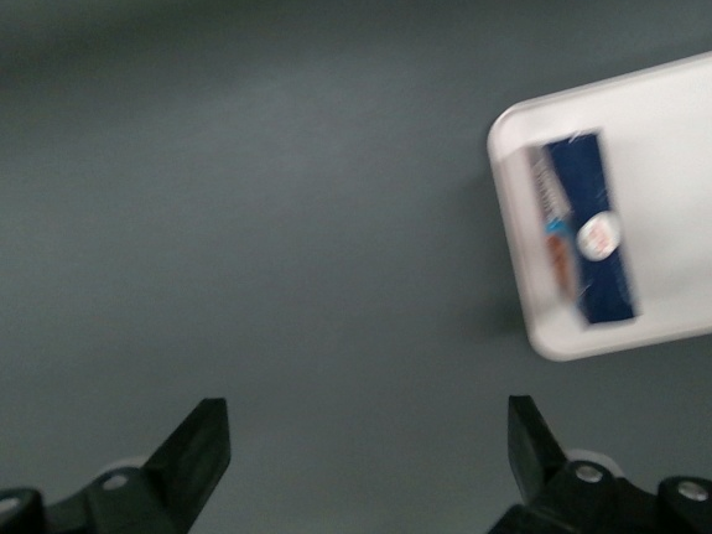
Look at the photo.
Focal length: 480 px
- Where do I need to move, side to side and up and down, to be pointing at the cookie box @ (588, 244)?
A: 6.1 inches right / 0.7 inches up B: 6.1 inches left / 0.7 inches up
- A: 6.1 inches right / 0.7 inches up
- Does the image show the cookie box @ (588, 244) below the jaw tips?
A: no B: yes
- A: no
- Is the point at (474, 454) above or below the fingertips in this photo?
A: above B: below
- B: below
